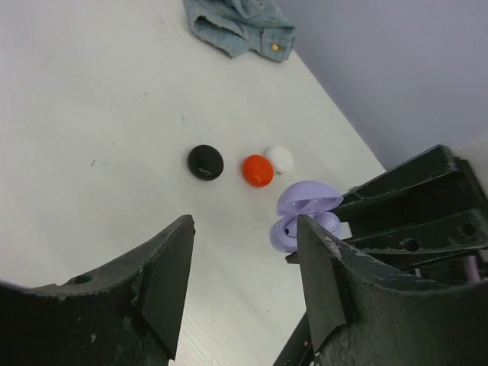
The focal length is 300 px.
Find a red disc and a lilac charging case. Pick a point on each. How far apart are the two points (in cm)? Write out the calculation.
Red disc: at (258, 173), depth ≈ 42.1 cm
Lilac charging case: at (309, 197), depth ≈ 18.3 cm
Gap in the image plane ≈ 3.3 cm
Depth gap = 42.1 − 18.3 = 23.8 cm
Total distance = √(gap in the image plane² + depth gap²) = √(3.3² + 23.8²) = 24.0 cm
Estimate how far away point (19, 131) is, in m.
0.29
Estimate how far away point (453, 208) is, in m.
0.19
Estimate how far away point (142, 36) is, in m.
0.43
